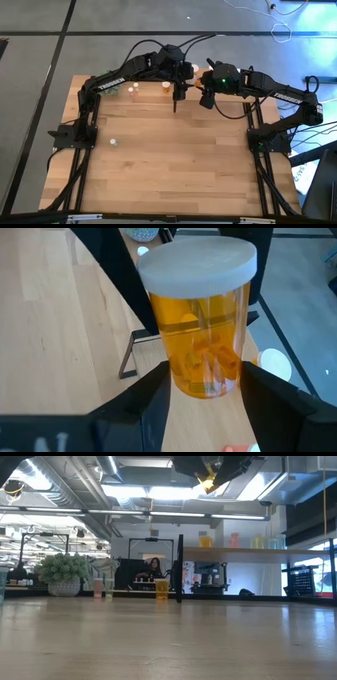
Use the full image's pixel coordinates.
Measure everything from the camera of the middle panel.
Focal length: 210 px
offset from gripper axis to the orange bottle at (x=201, y=333) = left by 4 millimeters, up by 28 millimeters
